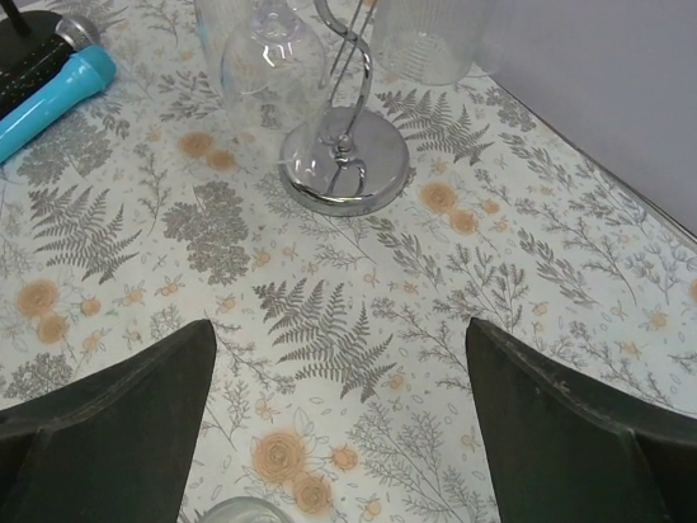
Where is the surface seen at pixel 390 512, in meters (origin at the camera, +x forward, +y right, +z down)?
(0.401, 0.034, 0.204)

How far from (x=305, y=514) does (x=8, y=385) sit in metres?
0.294

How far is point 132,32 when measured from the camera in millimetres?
683

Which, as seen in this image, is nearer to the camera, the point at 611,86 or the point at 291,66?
the point at 291,66

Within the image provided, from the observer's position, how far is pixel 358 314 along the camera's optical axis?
1.592 ft

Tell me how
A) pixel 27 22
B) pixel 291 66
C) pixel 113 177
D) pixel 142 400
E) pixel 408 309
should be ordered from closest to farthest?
pixel 142 400
pixel 291 66
pixel 408 309
pixel 113 177
pixel 27 22

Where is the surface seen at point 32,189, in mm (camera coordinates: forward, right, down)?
(552, -354, -80)

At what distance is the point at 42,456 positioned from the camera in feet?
0.210

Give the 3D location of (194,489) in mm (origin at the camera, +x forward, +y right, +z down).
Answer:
(407, -127, 188)

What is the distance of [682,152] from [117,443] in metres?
0.599

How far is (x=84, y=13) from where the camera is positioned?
0.701 m

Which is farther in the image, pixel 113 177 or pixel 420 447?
pixel 113 177

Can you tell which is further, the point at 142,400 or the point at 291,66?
the point at 291,66

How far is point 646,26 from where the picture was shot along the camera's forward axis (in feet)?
1.575

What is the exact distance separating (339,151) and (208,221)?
16.0 cm

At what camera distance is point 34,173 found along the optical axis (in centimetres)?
56.2

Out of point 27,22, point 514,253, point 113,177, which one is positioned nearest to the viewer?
point 514,253

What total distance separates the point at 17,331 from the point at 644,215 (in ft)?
2.161

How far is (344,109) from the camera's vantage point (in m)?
0.584

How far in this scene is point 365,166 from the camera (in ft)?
1.789

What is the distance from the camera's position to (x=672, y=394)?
1.482 ft

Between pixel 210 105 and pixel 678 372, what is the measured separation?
23.01 inches

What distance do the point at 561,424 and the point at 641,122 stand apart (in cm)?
56.0
